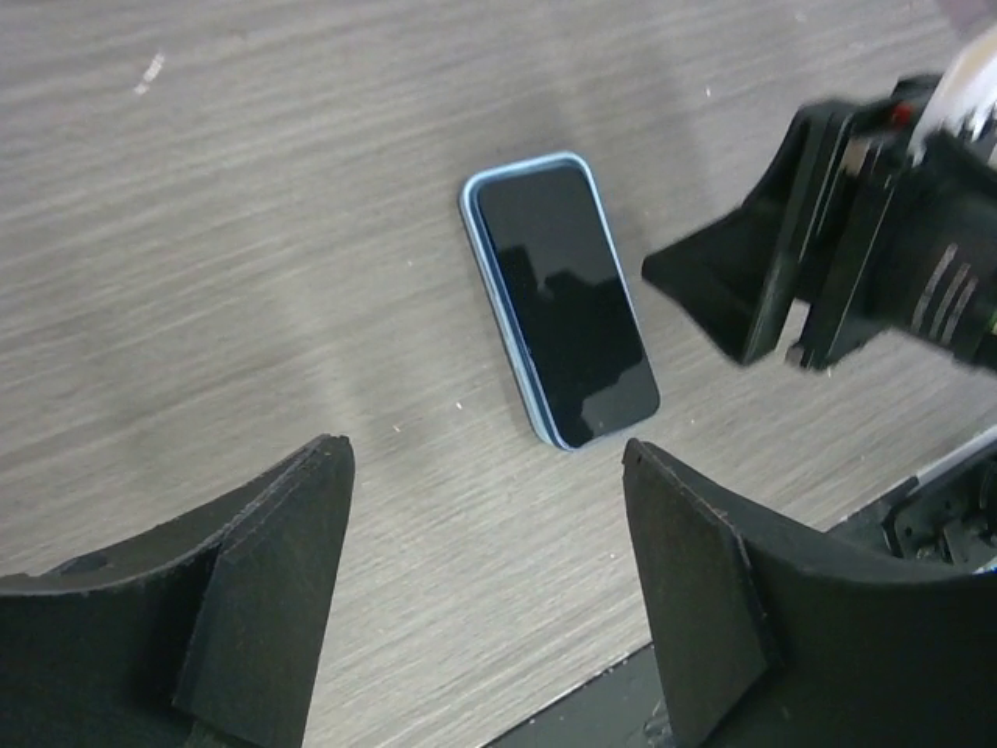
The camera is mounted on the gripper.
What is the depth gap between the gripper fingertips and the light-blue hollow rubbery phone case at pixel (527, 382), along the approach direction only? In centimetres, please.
12.2 cm
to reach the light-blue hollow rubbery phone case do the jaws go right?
yes
